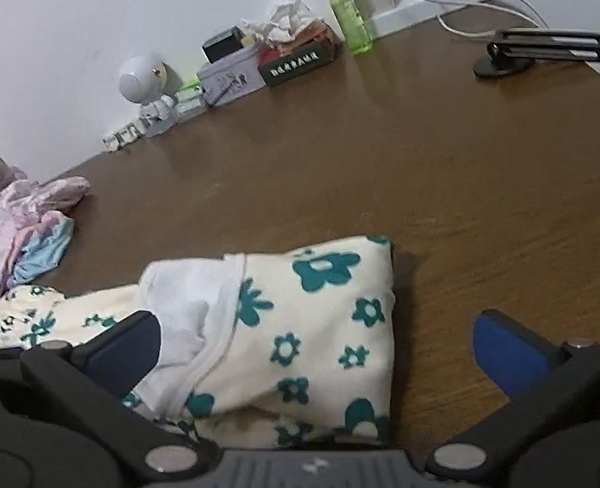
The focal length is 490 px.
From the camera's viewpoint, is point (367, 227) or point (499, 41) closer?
point (367, 227)

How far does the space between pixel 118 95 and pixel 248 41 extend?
28.4cm

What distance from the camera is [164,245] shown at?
0.42m

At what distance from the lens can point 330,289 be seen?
0.21 meters

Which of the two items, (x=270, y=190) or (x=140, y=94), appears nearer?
(x=270, y=190)

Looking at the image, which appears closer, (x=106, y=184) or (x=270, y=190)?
(x=270, y=190)

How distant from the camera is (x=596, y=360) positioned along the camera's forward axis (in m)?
0.08

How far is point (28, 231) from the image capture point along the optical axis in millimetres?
526

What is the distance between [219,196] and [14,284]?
0.909 feet

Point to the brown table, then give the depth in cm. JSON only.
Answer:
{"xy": [517, 210], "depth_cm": 25.4}

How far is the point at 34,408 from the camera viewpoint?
0.243 feet

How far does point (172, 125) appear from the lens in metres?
0.77

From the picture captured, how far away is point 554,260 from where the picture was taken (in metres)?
0.21

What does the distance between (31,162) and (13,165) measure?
57mm

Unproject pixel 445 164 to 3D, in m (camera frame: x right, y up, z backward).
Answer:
(0.099, 0.053, -0.325)

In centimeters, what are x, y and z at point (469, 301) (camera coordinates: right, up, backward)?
(7.9, -2.8, -22.3)

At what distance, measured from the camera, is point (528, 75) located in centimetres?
36.9

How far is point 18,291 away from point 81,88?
22.03 inches
